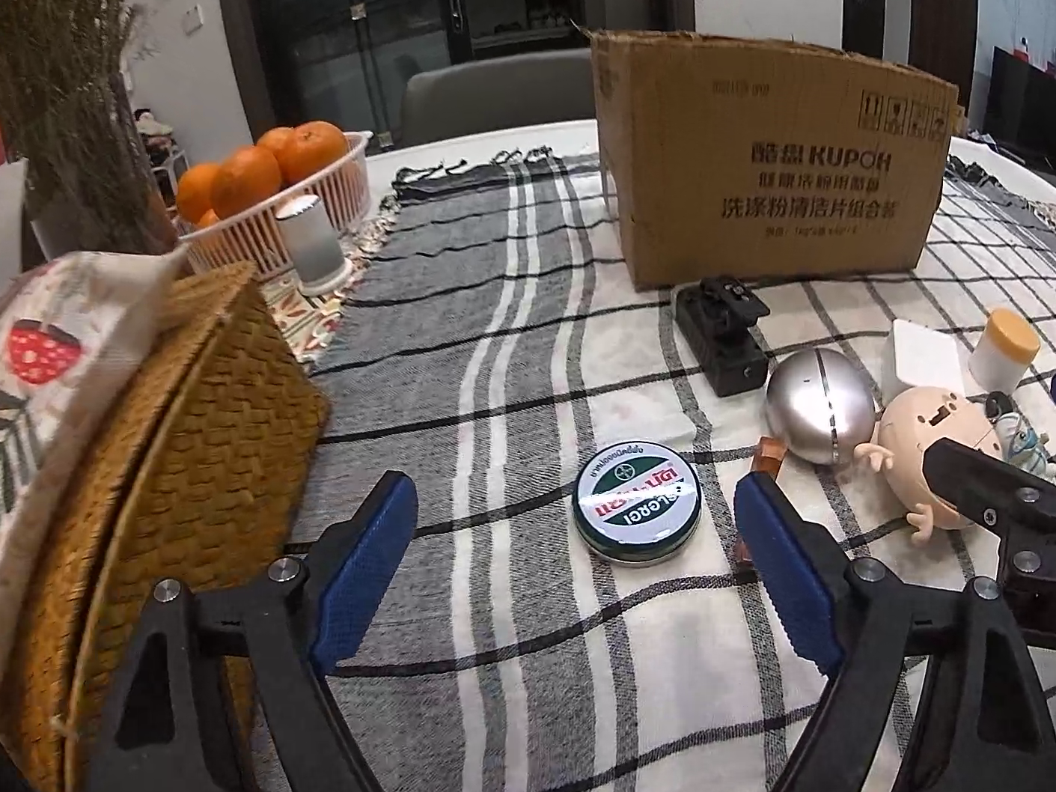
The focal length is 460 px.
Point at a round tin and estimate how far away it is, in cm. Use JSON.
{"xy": [638, 513], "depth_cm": 15.6}
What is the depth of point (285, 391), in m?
0.188
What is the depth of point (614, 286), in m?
0.290
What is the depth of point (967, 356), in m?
0.214
